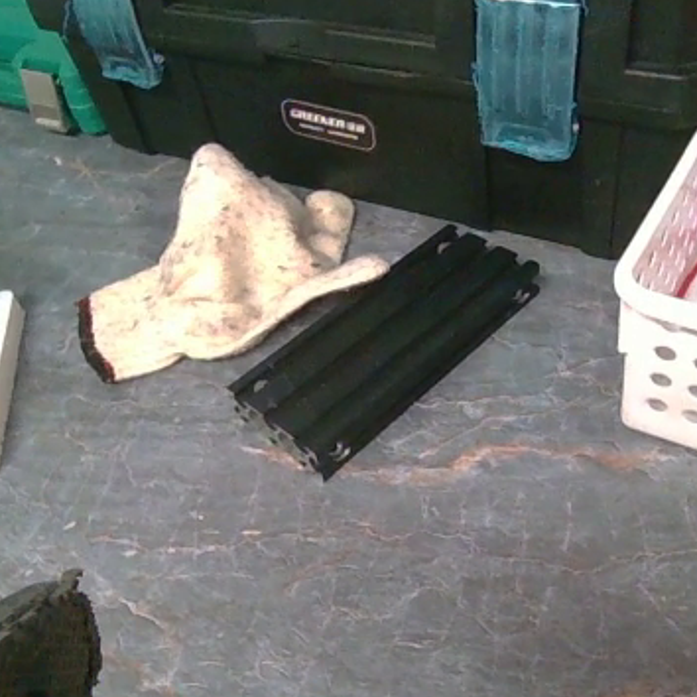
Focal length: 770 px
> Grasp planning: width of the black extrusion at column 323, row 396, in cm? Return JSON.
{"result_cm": 5.7}
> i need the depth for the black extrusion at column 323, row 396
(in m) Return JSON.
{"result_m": 0.322}
